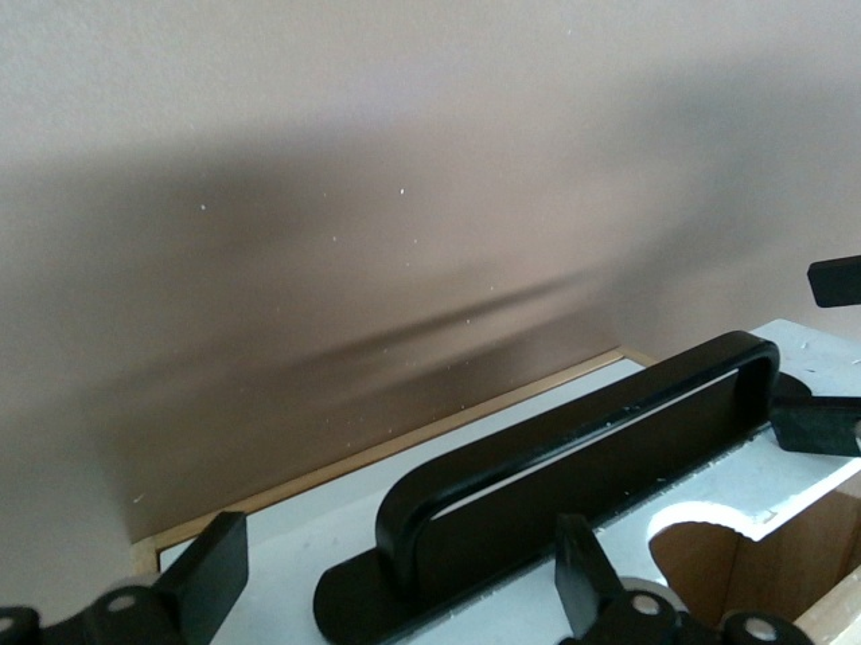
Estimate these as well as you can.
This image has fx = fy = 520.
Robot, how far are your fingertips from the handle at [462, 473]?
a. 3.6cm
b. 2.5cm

b.

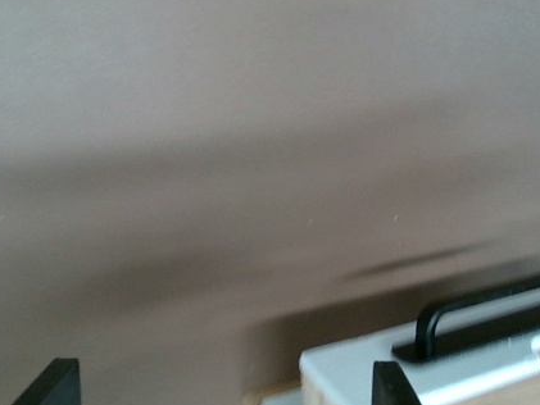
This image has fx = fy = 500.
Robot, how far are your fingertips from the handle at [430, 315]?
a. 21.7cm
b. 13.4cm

a.

